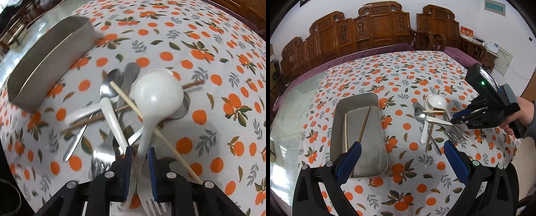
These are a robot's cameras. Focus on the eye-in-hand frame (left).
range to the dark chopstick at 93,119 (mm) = 158
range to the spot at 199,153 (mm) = 126
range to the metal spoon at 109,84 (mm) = 157
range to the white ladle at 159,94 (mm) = 126
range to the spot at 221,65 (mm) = 167
